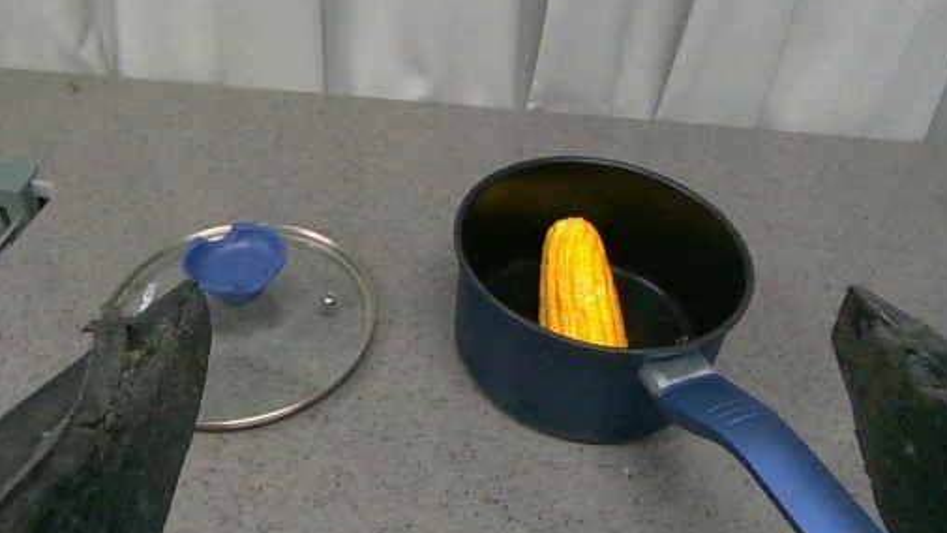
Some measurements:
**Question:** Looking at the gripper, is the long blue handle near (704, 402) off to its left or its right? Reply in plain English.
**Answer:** With the gripper as reference, the long blue handle sits to the right.

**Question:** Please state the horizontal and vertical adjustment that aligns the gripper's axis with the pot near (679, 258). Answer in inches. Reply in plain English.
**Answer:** The sideways and vertical offset from the gripper's axis to the pot near (679, 258) is 5.6 inches right and 8.9 inches down.

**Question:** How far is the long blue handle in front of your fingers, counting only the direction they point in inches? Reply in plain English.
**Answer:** Only counting the approach direction, the long blue handle is forward of the fingertip plane by 6.4 inches.

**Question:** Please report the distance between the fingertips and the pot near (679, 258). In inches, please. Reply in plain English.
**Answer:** Straight-line range from the fingertips to the pot: 16.2 inches.

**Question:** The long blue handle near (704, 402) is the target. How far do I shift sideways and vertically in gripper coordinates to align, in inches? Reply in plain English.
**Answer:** To center the long blue handle near (704, 402) on the tool axis, the gripper moves 4.2 inches right and 7.6 inches down.

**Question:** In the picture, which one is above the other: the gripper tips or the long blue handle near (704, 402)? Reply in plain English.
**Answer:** The gripper tips appear above the long blue handle near (704, 402) in the picture.

